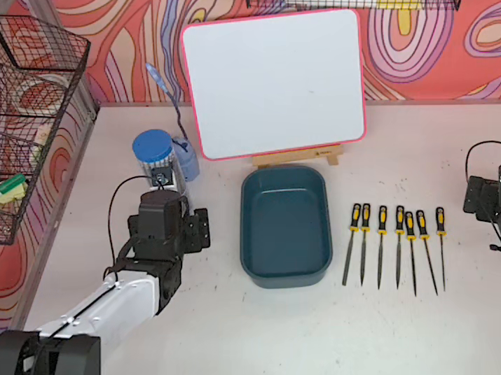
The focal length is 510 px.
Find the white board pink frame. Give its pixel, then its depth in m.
(282, 83), 1.045 m
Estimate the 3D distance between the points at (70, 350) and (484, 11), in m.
0.978
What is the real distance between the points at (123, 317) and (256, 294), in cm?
38.2
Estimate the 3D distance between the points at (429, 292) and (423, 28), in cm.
55.6
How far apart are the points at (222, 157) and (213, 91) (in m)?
0.138
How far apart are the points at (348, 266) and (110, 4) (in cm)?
71.6
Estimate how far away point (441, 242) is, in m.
0.987
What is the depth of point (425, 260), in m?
0.966
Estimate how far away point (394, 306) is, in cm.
91.1
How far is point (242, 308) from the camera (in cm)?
92.1
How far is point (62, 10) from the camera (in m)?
1.056
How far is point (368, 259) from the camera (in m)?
0.967
